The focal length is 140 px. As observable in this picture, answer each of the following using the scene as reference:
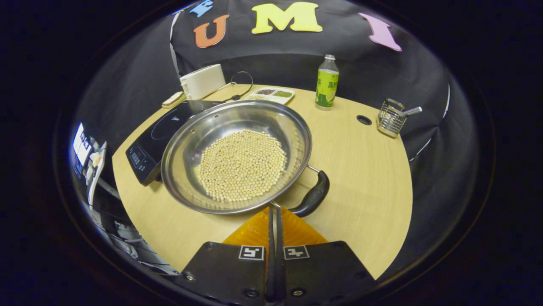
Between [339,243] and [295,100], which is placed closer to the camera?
[339,243]

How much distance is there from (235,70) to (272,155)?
721mm

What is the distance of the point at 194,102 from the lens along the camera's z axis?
1.339 ft

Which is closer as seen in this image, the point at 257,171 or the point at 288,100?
the point at 257,171

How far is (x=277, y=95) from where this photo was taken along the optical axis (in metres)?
0.469

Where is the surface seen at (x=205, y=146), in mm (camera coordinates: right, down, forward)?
(-152, -25, 282)

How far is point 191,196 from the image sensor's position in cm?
18.0

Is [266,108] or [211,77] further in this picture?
[211,77]

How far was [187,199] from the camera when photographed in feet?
0.543

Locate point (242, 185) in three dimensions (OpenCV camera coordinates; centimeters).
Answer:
(-5.3, 5.6, 22.7)

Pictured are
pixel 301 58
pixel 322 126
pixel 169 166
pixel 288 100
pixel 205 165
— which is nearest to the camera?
pixel 169 166

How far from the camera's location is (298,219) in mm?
117

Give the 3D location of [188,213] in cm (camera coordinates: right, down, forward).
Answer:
(-16.4, 12.5, 20.4)

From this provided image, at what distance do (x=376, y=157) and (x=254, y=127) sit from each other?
0.307m

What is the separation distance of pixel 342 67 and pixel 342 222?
26.44 inches

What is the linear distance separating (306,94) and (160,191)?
623mm

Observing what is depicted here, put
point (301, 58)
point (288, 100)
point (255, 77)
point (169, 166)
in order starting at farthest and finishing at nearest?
1. point (255, 77)
2. point (301, 58)
3. point (288, 100)
4. point (169, 166)

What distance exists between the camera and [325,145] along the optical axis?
0.983ft

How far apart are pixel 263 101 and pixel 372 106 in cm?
60.5

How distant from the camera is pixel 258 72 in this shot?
606 mm

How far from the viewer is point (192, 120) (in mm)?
260

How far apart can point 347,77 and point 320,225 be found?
0.672 m

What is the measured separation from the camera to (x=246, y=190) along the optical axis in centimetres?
21.9
